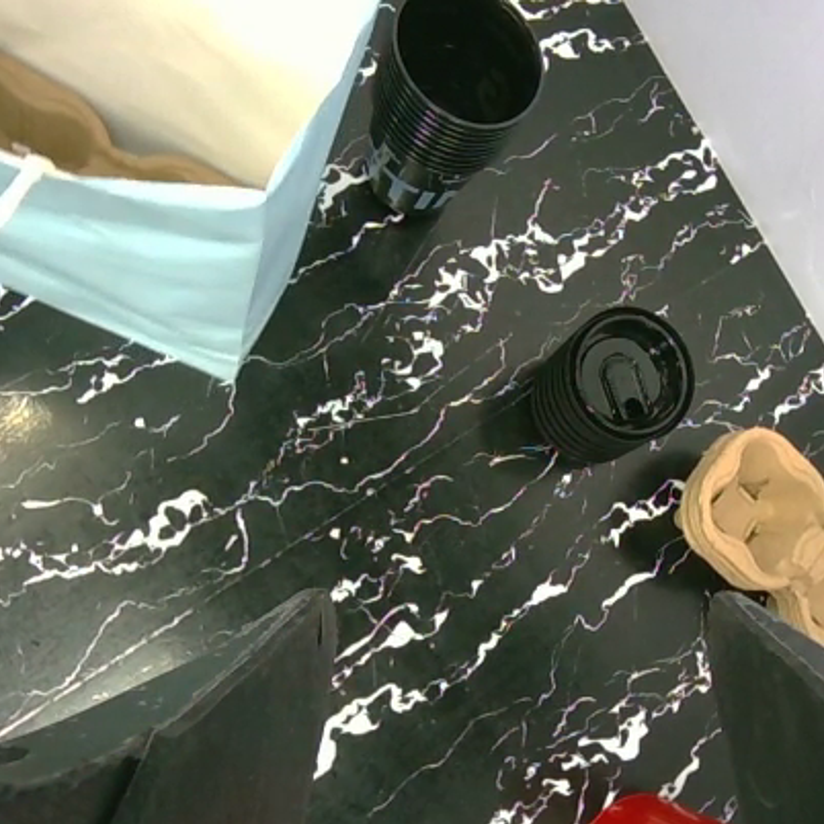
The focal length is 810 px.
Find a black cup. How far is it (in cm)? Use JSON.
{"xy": [460, 76], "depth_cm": 50.7}
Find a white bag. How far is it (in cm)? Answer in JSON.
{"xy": [230, 83], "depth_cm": 42.7}
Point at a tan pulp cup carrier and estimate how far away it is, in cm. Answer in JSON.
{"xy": [755, 517], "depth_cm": 62.5}
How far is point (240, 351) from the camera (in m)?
0.459
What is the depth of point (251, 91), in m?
0.425
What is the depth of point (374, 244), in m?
0.562
